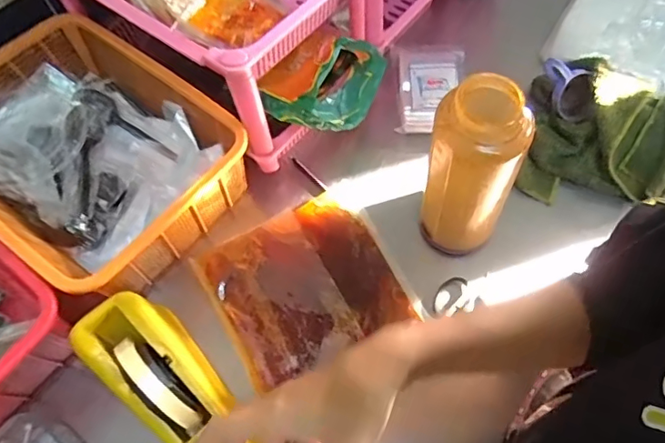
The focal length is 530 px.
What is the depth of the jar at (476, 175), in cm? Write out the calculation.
Endpoints: (506, 77), (433, 247)
Actual size ≈ 17.6 cm
Apparent size = √((506 − 433)² + (247 − 77)²) = 185 px
Distance from the camera = focal length × actual size / apparent size = 530 × 17.6 / 185 = 50.4 cm
